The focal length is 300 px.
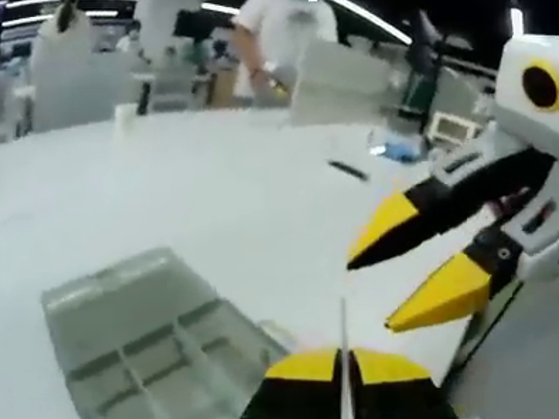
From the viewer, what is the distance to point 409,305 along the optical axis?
0.12m

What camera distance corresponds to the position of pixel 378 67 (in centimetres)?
134.0

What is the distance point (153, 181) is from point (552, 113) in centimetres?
58.8

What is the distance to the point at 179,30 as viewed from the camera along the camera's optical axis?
3.19 metres

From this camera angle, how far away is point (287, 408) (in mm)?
68

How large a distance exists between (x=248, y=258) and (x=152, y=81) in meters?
2.76

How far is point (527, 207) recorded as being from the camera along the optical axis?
0.364 ft

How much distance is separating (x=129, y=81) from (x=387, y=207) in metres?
1.30

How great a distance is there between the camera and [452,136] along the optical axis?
106.8 cm

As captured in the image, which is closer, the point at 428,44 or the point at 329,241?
the point at 329,241

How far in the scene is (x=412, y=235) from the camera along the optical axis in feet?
0.50

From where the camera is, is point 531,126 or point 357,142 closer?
point 531,126

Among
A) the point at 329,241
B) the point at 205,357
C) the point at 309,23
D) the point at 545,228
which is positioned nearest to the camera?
the point at 545,228

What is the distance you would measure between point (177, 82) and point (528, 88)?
302.9 centimetres

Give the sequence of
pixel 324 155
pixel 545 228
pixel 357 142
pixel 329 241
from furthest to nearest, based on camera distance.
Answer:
1. pixel 357 142
2. pixel 324 155
3. pixel 329 241
4. pixel 545 228

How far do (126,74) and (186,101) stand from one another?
1.79m

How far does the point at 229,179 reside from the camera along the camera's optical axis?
603 mm

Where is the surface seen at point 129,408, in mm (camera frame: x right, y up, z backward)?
(-132, -154, -182)

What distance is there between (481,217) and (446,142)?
1.922 ft

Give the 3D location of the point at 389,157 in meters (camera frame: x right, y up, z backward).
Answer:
(0.360, 0.175, -0.940)

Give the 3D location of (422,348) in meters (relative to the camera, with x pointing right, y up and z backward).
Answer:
(0.146, -0.150, -0.269)

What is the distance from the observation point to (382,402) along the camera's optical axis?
66mm
